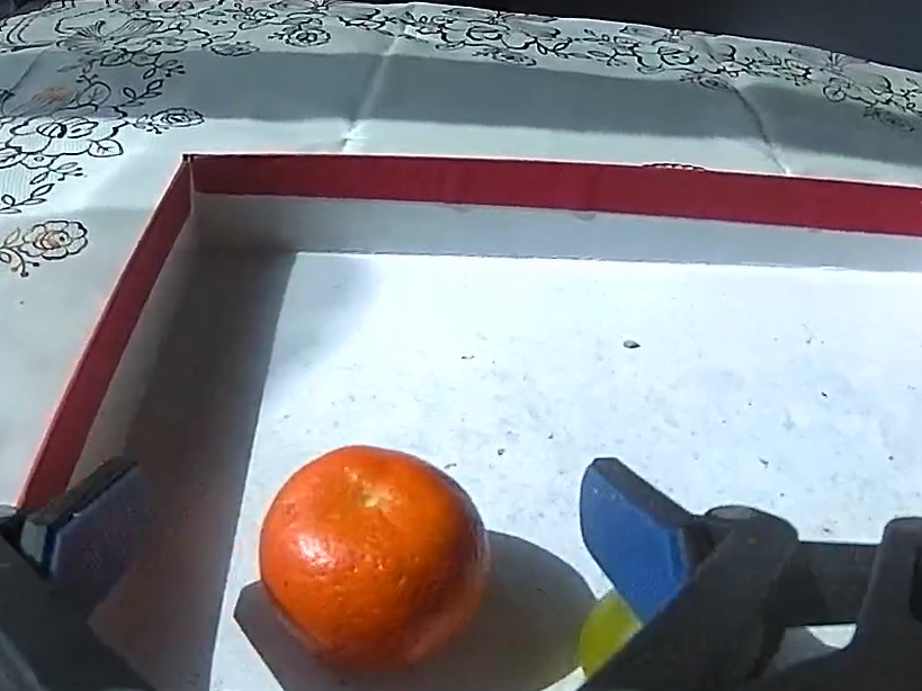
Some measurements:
1. Which way should a wrist camera swing, left or right, to re-center its view from the lime @ (611, 612) to the orange @ (374, 550)?
left
2. Suppose a straight sweep across the picture passes the lime @ (611, 612) and then the orange @ (374, 550). Does it end on the left or right side?
left
